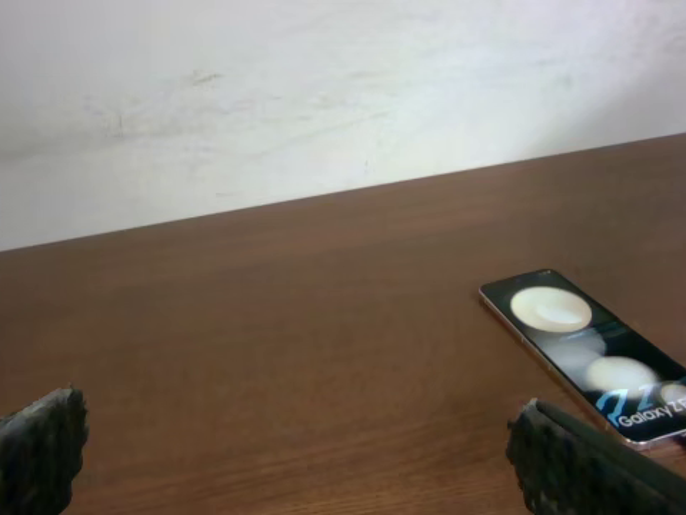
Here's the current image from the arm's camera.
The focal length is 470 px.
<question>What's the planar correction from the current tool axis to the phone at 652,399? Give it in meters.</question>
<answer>It's 0.207 m to the right and 0.125 m down in the gripper's frame.</answer>
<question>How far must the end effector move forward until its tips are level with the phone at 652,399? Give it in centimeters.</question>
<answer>I'd say 14.0 cm.</answer>
